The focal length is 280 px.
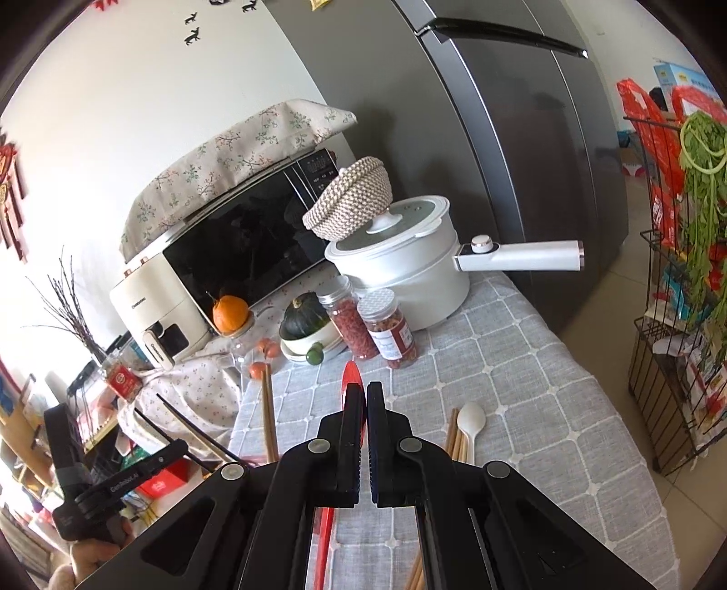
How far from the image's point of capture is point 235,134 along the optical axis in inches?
17.64

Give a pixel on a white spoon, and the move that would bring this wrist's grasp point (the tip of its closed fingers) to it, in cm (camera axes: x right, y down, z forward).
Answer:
(470, 422), offset (12.3, 8.6, 16.9)

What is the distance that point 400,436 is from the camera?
8.7 cm

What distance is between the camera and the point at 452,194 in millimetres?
572

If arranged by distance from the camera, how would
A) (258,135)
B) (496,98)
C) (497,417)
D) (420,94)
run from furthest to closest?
1. (258,135)
2. (420,94)
3. (496,98)
4. (497,417)

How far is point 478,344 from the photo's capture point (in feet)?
1.316

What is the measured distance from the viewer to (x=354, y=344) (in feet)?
1.554

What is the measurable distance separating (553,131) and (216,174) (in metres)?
0.735

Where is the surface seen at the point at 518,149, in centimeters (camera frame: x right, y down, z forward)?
(27.9, -31.1, 38.6)

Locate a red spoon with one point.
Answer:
(351, 375)

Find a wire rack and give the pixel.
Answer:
(677, 345)

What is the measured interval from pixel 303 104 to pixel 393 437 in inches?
25.63

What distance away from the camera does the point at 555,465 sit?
0.697 ft

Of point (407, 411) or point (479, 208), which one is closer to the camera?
point (407, 411)

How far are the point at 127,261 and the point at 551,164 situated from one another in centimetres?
91.4

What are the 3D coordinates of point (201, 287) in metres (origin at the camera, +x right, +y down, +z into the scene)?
(-0.374, -0.073, 0.560)

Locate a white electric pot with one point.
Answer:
(405, 268)

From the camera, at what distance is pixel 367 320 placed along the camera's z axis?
395 mm

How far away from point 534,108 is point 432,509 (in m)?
0.657

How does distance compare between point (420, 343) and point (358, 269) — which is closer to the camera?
point (358, 269)

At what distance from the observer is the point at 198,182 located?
1.504ft
